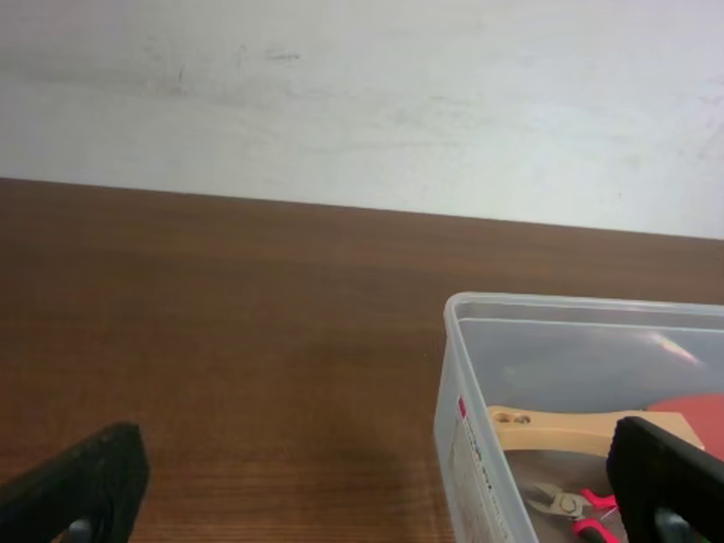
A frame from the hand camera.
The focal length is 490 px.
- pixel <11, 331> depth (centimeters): 36.3
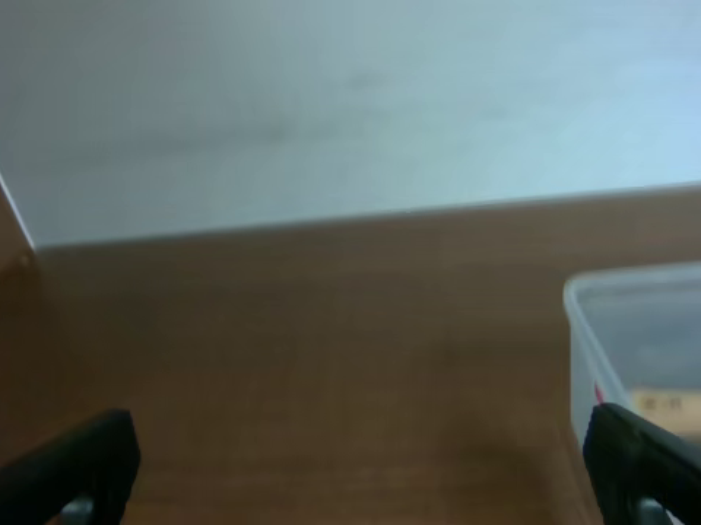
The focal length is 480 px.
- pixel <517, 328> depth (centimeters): 39.1
